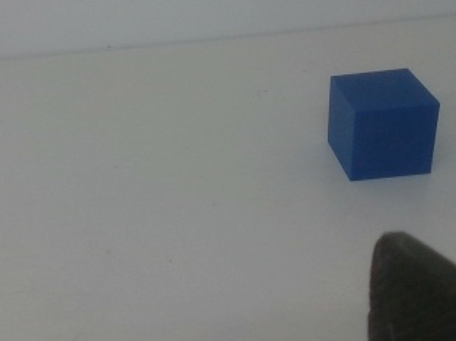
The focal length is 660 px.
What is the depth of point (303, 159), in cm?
43.2
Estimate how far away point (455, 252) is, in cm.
34.2
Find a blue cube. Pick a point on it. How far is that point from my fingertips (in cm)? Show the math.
Where the fingertips would meet: pixel (182, 283), depth: about 11.9 cm
Blue cube: pixel (382, 104), depth: about 38.2 cm
Forward = object depth - fingertip depth = 38.2 - 11.9 = 26.3 cm
Right of the fingertips: about 12.4 cm
Down from the fingertips: about -4.0 cm
Straight-line distance = sqrt(forward^2 + right^2 + down^2) = sqrt(26.3^2 + 12.4^2 + (-4.0)^2) = 29.4 cm
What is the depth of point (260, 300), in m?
0.326
